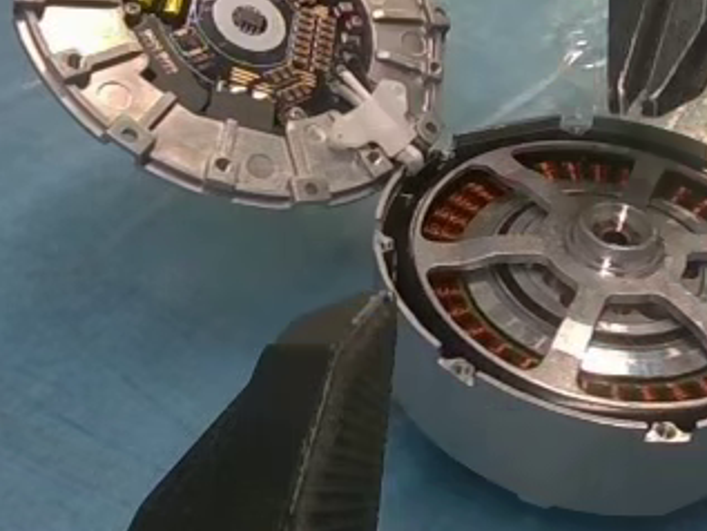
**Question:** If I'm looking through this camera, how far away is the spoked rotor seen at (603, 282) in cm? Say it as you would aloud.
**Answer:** Seventeen centimetres

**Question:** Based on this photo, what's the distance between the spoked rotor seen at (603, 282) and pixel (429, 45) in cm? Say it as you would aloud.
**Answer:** Eight centimetres

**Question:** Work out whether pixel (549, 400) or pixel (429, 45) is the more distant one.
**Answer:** Pixel (429, 45)

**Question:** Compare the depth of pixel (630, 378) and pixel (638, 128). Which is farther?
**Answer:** Pixel (638, 128)

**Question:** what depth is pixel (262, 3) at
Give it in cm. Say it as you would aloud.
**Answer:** Twenty centimetres

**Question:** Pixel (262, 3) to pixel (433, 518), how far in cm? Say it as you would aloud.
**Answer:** Twelve centimetres

